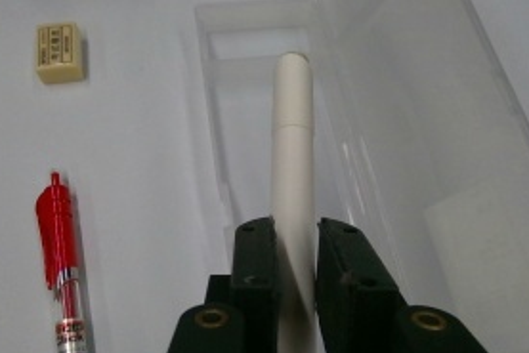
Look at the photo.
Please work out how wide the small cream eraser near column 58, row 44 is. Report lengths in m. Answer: About 0.024 m.
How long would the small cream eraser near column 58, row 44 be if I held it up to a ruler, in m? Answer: About 0.035 m.
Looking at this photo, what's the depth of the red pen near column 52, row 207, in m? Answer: About 0.197 m.
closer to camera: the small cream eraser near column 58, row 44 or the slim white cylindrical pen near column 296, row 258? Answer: The slim white cylindrical pen.
